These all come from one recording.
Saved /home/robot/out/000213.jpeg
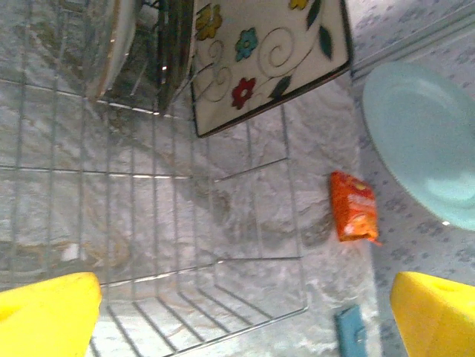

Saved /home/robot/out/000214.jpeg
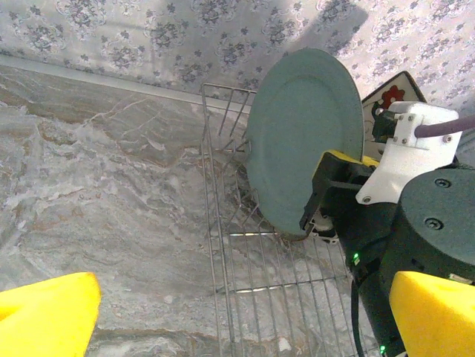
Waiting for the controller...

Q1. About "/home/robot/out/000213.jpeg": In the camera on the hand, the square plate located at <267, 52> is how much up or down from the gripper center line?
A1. 6.0 centimeters up

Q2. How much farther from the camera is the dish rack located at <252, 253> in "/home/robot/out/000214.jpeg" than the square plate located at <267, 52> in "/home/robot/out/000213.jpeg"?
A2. 15.2 centimeters

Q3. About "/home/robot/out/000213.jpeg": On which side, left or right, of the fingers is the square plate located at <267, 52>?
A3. Right

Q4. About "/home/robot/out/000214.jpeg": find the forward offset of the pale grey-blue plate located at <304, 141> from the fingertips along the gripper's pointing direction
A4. About 27.6 centimeters

